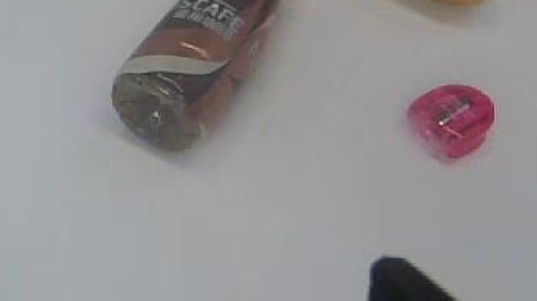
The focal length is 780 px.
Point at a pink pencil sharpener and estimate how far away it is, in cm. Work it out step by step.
Position in the image: (450, 119)
Endpoints: (420, 138), (490, 98)
Size in the image = sqrt((490 - 420)**2 + (138 - 98)**2) = 81 px
Actual size ~ 4.3 cm
Distance = focal length * actual size / size in the image = 780 * 4.3 / 81 = 41.4 cm
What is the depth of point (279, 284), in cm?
37.8
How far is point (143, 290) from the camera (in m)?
0.38
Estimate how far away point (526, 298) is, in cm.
37.0
